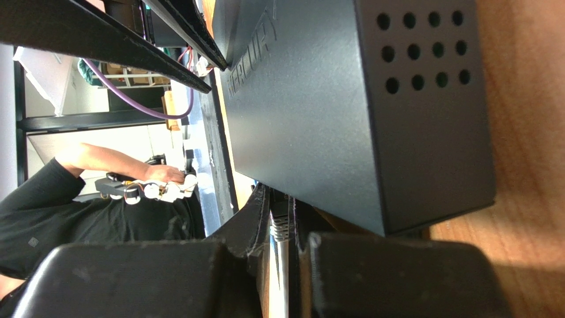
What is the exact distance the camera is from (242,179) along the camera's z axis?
299mm

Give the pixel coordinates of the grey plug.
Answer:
(279, 228)

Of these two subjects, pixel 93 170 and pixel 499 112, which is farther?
pixel 93 170

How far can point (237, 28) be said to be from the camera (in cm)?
12.0

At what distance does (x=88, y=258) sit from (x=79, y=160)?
1.057 m

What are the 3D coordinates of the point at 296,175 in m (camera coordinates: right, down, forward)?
(0.005, 0.005, 0.081)

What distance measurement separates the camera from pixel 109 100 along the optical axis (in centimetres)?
454.0

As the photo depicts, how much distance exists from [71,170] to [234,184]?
2.603 ft

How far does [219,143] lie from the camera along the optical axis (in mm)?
399

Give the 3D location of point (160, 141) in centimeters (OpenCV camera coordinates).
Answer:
(-181.6, -24.9, 436.8)

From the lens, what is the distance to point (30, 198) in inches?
33.64

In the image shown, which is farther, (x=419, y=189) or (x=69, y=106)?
(x=69, y=106)

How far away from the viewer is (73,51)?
0.089 m

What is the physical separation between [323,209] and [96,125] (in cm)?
486.0

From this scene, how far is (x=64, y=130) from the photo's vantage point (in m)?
3.945

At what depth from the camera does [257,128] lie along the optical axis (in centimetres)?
11.6

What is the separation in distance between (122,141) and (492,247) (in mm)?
4780

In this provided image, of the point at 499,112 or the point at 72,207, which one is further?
the point at 72,207
